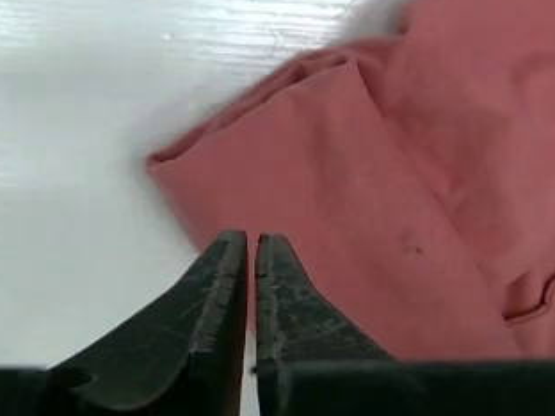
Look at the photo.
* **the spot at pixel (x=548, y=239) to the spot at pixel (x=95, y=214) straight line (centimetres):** 19
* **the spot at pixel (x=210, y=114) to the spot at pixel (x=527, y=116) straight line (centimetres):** 14
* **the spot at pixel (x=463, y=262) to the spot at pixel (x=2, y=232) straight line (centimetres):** 18
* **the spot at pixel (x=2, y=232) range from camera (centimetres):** 25
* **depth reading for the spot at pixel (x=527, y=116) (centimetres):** 29
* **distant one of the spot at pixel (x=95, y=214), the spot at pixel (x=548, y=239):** spot at pixel (x=548, y=239)
